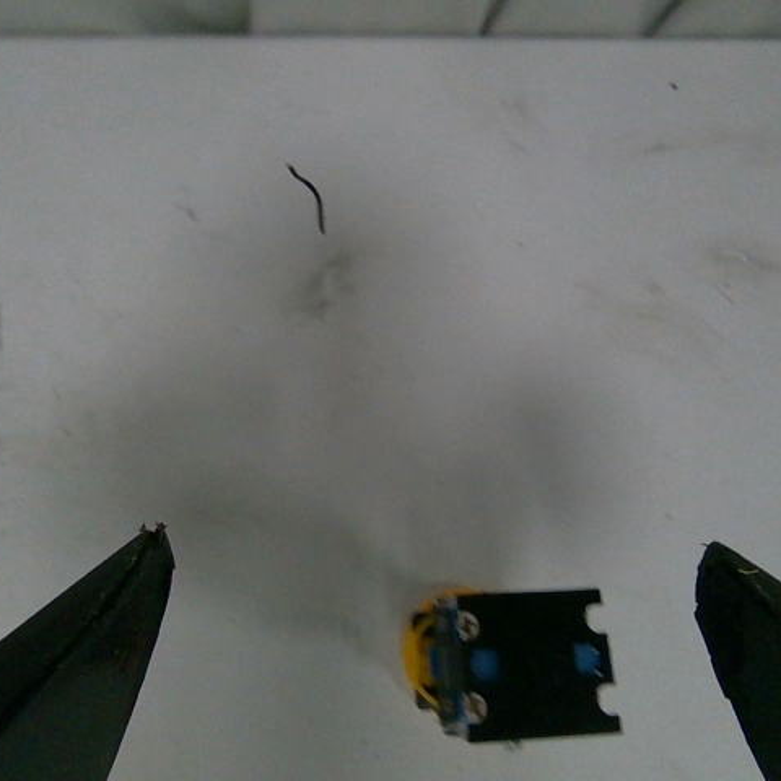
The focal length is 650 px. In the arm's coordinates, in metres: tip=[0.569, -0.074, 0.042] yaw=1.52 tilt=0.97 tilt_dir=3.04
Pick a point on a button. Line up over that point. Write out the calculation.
Button: at (487, 664)
Spot straight below the gripper: (359, 621)
Gap right in the image: about 0.020 m
Gap up in the image: about -0.016 m
Image right, in the arm's axes = (cos(yaw), sin(yaw)) = (cos(1.52), sin(1.52)) = (0.051, 0.999)
Image up, in the arm's axes = (-sin(yaw), cos(yaw)) = (-0.999, 0.051)
Move = gap right * image right + gap up * image up = 0.020 * (0.051, 0.999) + (-0.016) * (-0.999, 0.051) = (0.017, 0.019) m
New position = tip + move = (0.569, -0.074) + (0.017, 0.019) = (0.586, -0.055) m
Length of the move = sqrt(0.017^2 + 0.019^2) = 0.025 m
Lined up to begin with (within 0.02 m)? 0.025 >= 0.02, so no
